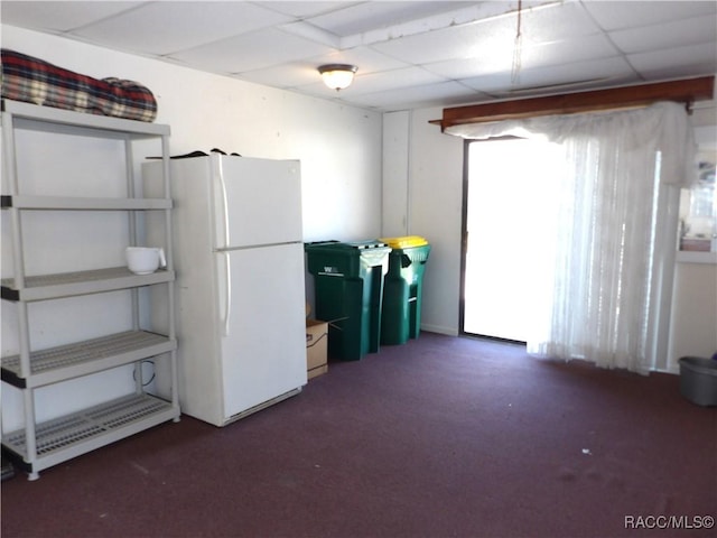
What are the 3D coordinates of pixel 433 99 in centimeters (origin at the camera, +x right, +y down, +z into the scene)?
(70, -159, 484)

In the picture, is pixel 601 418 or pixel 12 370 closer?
pixel 12 370

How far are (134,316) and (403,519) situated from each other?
7.19 feet

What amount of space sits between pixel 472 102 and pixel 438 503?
374 cm

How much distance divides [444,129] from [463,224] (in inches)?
37.7

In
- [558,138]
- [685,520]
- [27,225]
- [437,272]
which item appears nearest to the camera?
[685,520]

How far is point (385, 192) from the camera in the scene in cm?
573

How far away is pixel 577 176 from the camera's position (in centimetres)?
429

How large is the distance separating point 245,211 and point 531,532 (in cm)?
233

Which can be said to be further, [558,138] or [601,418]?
[558,138]

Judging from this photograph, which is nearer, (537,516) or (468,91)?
(537,516)

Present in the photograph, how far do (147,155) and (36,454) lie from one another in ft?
6.31

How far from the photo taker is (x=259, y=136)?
4250 mm

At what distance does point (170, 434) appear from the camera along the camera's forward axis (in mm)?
3180

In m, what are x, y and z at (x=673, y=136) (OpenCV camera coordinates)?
(2.35, -0.99, 3.85)

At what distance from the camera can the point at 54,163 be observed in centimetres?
299

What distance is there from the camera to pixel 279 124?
4.42 meters

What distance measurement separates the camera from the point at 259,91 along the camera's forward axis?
4219 millimetres

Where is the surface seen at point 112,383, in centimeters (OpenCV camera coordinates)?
(-162, 75, 339)

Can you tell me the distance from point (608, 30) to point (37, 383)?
142 inches

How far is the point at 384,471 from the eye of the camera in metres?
2.77

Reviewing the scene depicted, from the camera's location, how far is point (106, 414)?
10.5ft

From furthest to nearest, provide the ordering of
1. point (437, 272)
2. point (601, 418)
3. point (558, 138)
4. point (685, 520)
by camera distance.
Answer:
point (437, 272) → point (558, 138) → point (601, 418) → point (685, 520)
